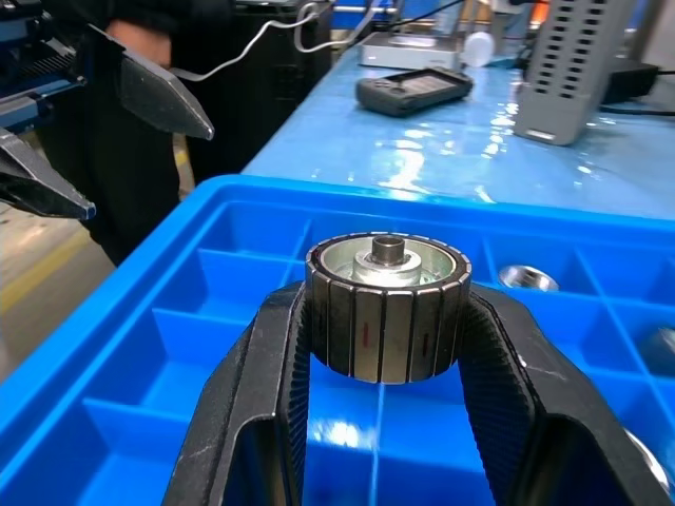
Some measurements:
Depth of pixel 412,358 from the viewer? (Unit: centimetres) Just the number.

8.2

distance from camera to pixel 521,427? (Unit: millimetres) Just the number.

61

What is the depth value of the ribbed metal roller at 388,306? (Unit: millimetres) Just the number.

77

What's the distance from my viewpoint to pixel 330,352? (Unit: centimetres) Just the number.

8.6

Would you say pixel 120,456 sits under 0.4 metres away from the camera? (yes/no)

yes

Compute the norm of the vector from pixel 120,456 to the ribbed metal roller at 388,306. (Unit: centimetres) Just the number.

13.0

